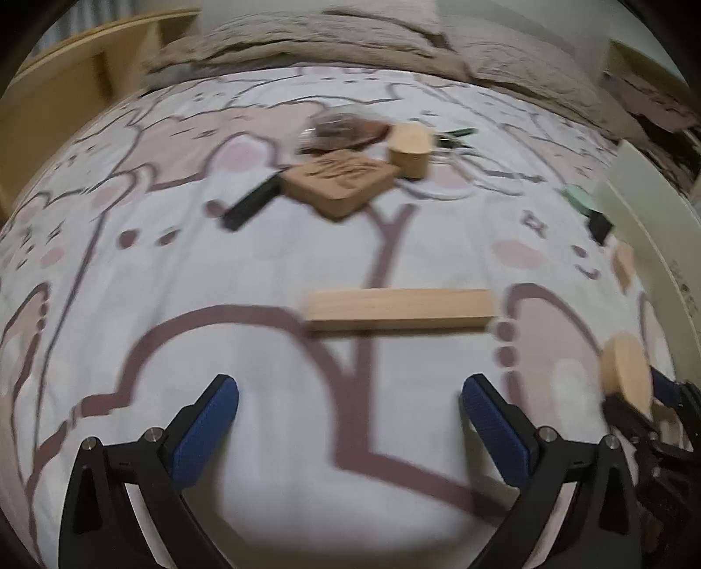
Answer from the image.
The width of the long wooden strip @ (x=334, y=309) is 0.020 m.
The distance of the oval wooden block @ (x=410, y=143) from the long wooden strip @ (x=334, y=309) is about 0.168 m.
